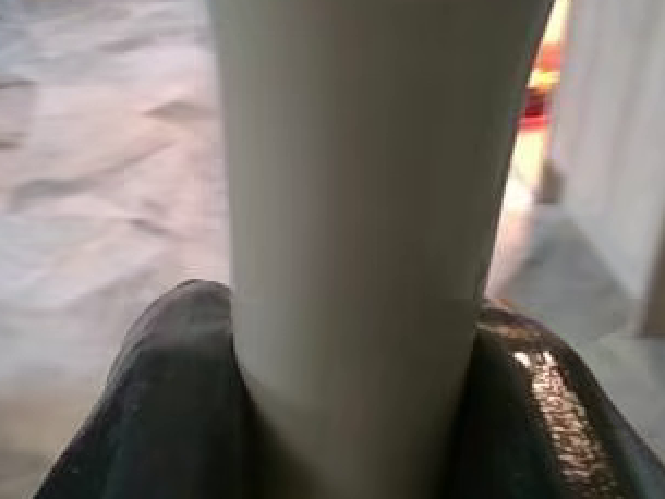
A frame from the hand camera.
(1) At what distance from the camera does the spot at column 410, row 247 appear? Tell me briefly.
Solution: Around 63 mm.
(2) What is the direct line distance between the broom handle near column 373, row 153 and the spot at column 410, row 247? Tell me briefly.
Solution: Around 8 mm, point to point.
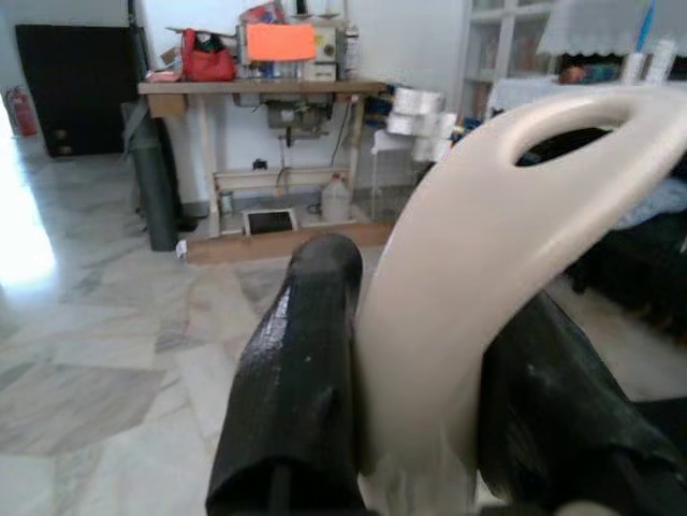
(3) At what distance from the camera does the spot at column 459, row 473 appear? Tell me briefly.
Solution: Around 65 mm.
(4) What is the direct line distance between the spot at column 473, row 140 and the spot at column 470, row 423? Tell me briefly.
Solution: Around 43 mm, point to point.
